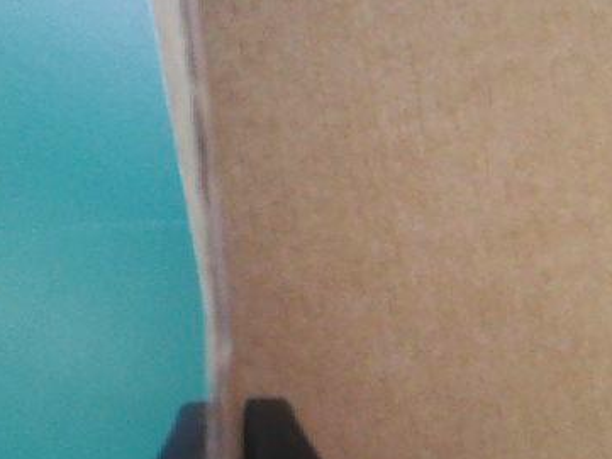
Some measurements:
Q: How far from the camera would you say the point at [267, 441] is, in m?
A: 0.101
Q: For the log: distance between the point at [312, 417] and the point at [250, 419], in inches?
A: 2.3
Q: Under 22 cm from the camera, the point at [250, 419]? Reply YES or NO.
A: YES.
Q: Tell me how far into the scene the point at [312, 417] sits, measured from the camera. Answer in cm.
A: 16.4
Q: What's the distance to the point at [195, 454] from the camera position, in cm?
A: 9.7
